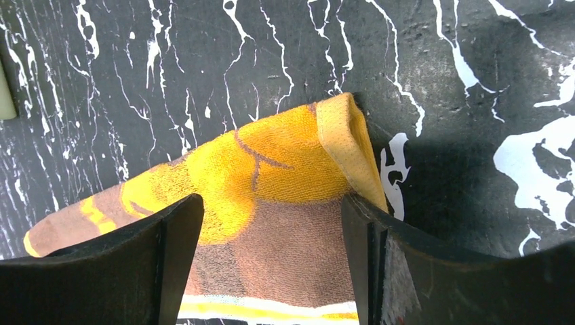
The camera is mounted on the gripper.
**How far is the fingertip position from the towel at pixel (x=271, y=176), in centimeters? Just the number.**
1.8

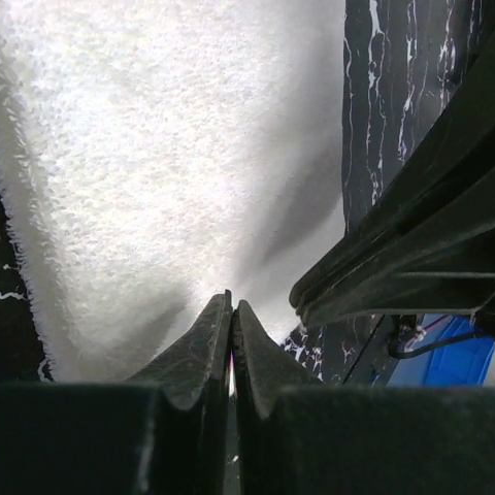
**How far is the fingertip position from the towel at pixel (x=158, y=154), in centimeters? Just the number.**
5.5

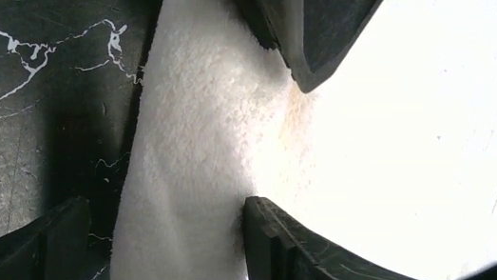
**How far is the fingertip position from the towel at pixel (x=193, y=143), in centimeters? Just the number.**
2.4

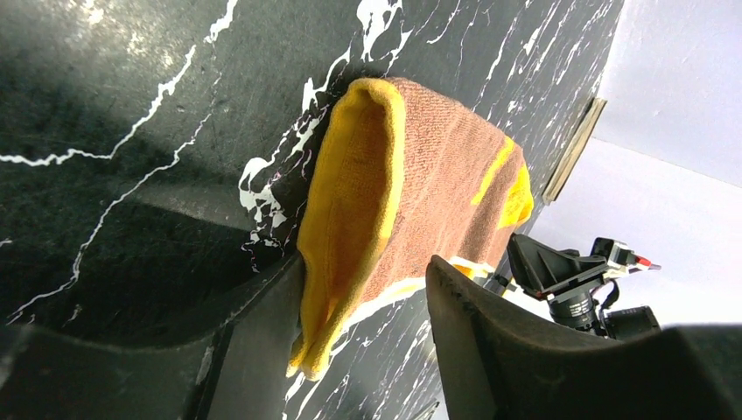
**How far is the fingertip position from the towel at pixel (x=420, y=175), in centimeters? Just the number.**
6.2

